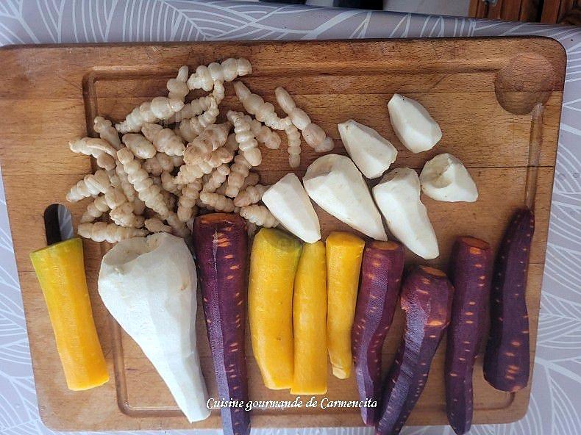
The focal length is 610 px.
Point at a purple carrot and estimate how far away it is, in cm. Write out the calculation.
Pixel: (375, 317)
Edge pixels: (363, 422), (384, 242)
Apparent span = sqrt((384 - 363)^2 + (422 - 242)^2) = 181 px
True span: about 13.1 cm
Distance from the camera = focal length * true span / apparent span = 610 * 13.1 / 181 = 44.1 cm
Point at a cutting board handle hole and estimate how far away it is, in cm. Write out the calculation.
Pixel: (57, 223)
Edge pixels: (56, 203), (58, 241)
Apparent span = sqrt((58 - 56)^2 + (241 - 203)^2) = 38 px
True span: about 2.9 cm
Distance from the camera = focal length * true span / apparent span = 610 * 2.9 / 38 = 46.6 cm
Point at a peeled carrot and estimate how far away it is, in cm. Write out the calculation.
Pixel: (510, 308)
Edge pixels: (504, 390), (518, 211)
Apparent span = sqrt((518 - 504)^2 + (390 - 211)^2) = 180 px
True span: about 13.3 cm
Distance from the camera = focal length * true span / apparent span = 610 * 13.3 / 180 = 45.1 cm
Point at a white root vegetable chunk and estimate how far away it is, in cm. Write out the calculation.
Pixel: (159, 311)
Edge pixels: (132, 239), (198, 419)
Apparent span = sqrt((198 - 132)^2 + (419 - 239)^2) = 192 px
True span: about 13.6 cm
Distance from the camera = focal length * true span / apparent span = 610 * 13.6 / 192 = 43.2 cm
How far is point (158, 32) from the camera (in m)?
0.434
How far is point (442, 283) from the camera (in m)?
0.437
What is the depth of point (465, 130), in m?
0.440
